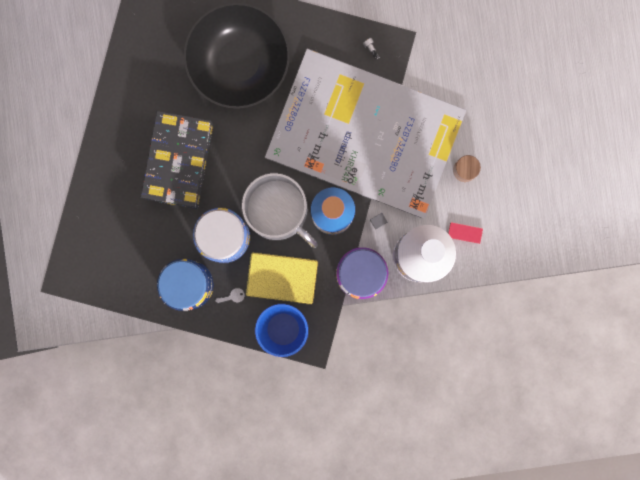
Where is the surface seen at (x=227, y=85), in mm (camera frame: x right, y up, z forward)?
(-134, 224, 2301)

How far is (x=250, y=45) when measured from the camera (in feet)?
7.560

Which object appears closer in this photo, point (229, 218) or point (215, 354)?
point (229, 218)

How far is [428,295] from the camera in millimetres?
2941

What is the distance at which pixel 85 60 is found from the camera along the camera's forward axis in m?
2.310

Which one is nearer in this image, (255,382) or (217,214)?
(217,214)

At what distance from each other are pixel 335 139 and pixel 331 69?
102 millimetres

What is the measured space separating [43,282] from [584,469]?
106.9cm

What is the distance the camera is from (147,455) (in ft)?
9.626

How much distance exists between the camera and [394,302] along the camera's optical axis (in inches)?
115.80

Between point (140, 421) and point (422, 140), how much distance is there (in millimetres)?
940

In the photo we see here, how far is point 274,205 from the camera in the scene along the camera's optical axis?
2.297 m

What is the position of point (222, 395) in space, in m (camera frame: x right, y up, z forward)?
(-0.181, -0.288, 2.937)

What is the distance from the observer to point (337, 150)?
2.287 metres

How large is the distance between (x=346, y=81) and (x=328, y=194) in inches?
8.42

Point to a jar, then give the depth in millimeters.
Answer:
[184,284], 2182 millimeters

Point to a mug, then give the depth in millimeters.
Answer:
(276, 208), 2297 millimeters

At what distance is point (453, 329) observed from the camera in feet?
9.644
